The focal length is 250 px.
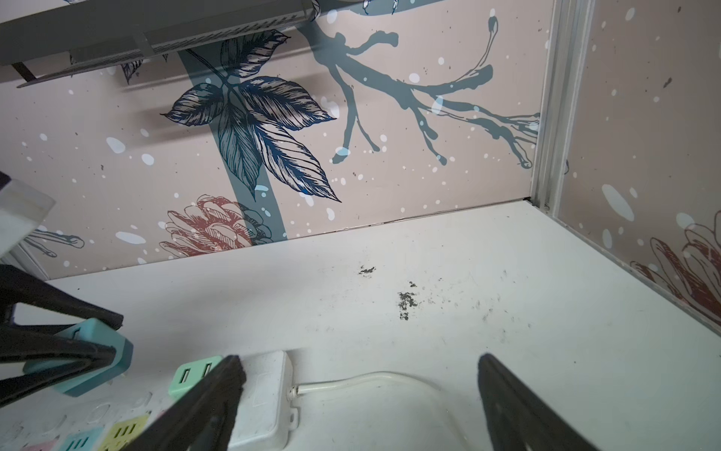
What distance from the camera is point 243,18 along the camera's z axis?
0.30m

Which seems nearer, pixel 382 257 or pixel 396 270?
pixel 396 270

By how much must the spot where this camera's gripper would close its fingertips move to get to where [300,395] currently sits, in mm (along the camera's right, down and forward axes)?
(-60, 119, 168)

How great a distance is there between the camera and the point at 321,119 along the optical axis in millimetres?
501

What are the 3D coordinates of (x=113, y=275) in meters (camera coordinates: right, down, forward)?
(-0.537, 0.111, 0.550)

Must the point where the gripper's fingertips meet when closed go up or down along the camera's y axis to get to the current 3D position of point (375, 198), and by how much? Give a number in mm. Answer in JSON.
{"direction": "up", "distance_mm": 99}

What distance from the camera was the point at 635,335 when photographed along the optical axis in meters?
0.25

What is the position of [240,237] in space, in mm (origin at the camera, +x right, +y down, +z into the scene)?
(-280, 35, 599)

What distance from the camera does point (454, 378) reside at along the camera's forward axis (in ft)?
0.82

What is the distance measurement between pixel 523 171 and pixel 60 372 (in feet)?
2.25

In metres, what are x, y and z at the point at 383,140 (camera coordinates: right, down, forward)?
(0.049, -0.154, 0.515)

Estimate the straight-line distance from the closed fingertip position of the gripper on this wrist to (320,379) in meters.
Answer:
0.21

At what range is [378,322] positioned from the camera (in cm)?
32.2

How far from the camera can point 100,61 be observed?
33.0 cm

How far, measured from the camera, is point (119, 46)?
31.0 centimetres

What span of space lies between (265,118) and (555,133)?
556 mm

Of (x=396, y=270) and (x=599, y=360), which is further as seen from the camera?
(x=396, y=270)

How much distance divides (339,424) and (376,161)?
423mm

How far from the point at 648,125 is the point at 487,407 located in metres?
0.44

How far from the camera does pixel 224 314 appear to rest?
1.259 feet

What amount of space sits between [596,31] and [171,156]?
776mm

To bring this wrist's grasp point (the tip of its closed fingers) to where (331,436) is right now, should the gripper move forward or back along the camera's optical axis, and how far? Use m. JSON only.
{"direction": "forward", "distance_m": 0.133}

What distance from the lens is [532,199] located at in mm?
548

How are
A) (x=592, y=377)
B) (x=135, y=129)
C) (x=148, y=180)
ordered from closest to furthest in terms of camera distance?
(x=592, y=377) → (x=135, y=129) → (x=148, y=180)

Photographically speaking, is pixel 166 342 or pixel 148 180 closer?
pixel 166 342

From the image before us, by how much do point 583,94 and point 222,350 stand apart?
0.66 m

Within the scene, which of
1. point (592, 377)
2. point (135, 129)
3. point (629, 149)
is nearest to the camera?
point (592, 377)
